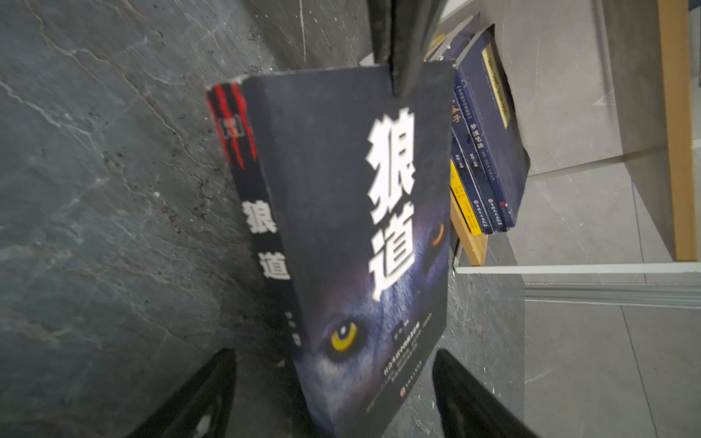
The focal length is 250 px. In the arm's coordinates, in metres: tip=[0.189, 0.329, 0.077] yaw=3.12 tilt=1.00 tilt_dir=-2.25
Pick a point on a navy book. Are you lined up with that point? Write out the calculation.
Navy book: pixel (483, 90)
Going straight down, the gripper lands at: (314, 352)
Gap right in the image ≈ 0.188 m
Gap up in the image ≈ 0.219 m
Image right, in the arm's axes = (cos(yaw), sin(yaw)) = (cos(3.12), sin(3.12)) = (-1.000, 0.022)
Image up, in the arm's axes = (-sin(yaw), cos(yaw)) = (-0.022, -1.000)
Move = gap right · image right + gap up · image up = 0.188 · (-1.000, 0.022) + 0.219 · (-0.022, -1.000) = (-0.193, -0.215) m
Goal = tip + move = (0.189, 0.329) + (-0.193, -0.215) = (-0.004, 0.114) m
Length of the move = √((-0.193)² + (-0.215)²) = 0.289 m
Lined up (within 0.02 m)? 0.289 ≥ 0.02, so no
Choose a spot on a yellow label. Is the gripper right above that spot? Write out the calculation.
Yellow label: pixel (490, 61)
Going straight down, the gripper lands at: (314, 352)
Gap right in the image ≈ 0.208 m
Gap up in the image ≈ 0.264 m
Image right, in the arm's axes = (cos(yaw), sin(yaw)) = (cos(3.12), sin(3.12)) = (-1.000, 0.022)
Image up, in the arm's axes = (-sin(yaw), cos(yaw)) = (-0.022, -1.000)
Move = gap right · image right + gap up · image up = 0.208 · (-1.000, 0.022) + 0.264 · (-0.022, -1.000) = (-0.214, -0.259) m
Goal = tip + move = (0.189, 0.329) + (-0.214, -0.259) = (-0.025, 0.070) m
Length of the move = √((-0.214)² + (-0.259)²) = 0.336 m
Lined up (within 0.02 m)? 0.336 ≥ 0.02, so no
